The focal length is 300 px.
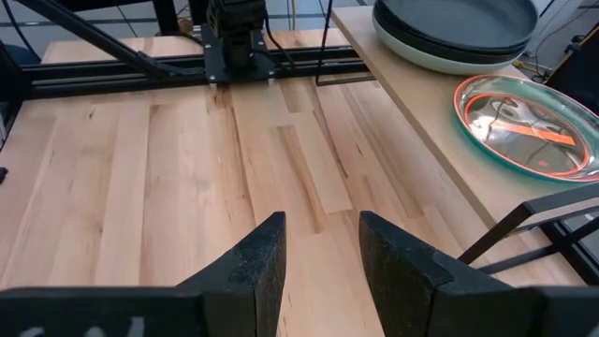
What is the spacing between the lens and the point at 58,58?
1.839 feet

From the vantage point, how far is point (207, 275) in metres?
0.061

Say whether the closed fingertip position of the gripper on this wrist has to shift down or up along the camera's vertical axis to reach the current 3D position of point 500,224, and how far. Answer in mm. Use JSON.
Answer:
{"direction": "down", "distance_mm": 25}

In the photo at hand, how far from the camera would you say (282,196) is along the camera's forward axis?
1.385 feet

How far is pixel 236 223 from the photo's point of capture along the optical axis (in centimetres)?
39.0

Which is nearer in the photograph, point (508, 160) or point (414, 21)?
point (508, 160)

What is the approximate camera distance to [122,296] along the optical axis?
0.113 ft

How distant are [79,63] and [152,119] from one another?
19.2cm

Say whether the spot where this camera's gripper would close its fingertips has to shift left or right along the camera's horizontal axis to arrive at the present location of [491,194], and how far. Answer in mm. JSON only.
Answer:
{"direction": "right", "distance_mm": 162}

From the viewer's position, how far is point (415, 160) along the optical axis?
1.599 feet

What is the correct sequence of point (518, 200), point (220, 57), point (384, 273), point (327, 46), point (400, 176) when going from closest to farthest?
point (384, 273) < point (518, 200) < point (400, 176) < point (220, 57) < point (327, 46)

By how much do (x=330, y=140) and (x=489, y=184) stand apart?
0.859ft

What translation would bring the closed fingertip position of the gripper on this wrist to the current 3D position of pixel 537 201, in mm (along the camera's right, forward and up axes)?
(168, 114, -4)

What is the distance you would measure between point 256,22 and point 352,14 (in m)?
0.154

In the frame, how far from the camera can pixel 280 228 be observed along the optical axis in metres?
0.089

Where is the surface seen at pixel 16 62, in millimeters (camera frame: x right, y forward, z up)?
(-444, 476, 172)

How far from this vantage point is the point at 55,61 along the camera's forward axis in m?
0.553

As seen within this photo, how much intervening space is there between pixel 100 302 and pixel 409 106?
34.7 cm

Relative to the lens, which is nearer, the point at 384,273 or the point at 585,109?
the point at 384,273

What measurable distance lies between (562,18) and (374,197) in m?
2.882

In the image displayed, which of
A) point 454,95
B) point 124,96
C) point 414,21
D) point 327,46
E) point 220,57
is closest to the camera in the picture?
point 454,95

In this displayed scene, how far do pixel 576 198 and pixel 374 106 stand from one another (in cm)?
37.2

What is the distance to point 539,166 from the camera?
28.2cm

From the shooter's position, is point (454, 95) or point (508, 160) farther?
point (454, 95)

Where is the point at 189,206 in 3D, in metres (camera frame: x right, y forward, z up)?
(-0.142, 0.400, -0.047)

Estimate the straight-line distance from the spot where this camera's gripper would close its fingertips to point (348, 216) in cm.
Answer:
31.0

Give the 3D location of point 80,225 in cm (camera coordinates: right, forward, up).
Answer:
(-26.7, 37.0, -6.7)
